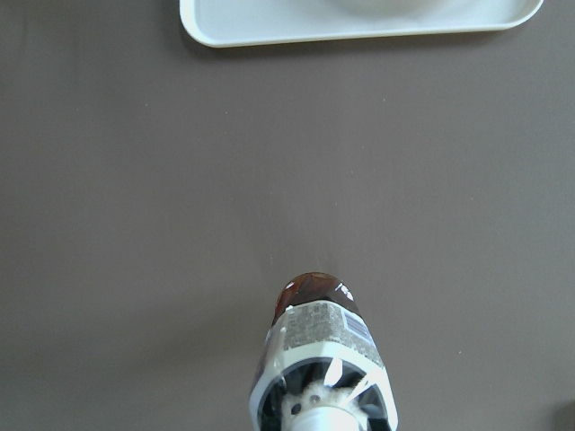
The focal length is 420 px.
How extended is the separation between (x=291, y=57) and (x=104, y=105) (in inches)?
6.81

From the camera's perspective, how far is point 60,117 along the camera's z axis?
38.0cm

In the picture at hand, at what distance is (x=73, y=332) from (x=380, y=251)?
0.957ft

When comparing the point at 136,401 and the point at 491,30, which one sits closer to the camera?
the point at 491,30

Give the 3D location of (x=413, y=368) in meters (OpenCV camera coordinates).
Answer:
(0.105, 0.129, 0.347)

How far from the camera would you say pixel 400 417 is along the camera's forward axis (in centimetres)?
35.0

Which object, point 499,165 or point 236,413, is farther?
point 236,413

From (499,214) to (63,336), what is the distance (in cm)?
40.1

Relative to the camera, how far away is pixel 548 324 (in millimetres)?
332

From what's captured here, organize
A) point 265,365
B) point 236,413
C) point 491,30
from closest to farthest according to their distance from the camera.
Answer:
point 265,365 → point 491,30 → point 236,413

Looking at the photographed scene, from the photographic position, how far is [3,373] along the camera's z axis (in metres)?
0.399

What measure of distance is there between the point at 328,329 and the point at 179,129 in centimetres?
24.8

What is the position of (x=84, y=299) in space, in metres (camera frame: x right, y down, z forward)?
(-0.189, 0.079, 0.384)

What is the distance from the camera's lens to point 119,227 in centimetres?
37.7

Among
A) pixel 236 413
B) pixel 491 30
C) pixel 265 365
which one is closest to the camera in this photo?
pixel 265 365

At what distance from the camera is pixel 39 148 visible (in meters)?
0.384

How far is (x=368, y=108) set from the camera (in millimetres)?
343

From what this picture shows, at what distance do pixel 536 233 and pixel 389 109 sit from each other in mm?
153

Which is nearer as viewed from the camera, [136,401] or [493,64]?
[493,64]

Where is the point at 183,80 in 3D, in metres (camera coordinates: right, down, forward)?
(-0.092, -0.117, 0.363)

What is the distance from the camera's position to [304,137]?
1.152 ft

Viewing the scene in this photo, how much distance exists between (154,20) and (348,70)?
17.5 centimetres

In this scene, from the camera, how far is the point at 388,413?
0.163 metres
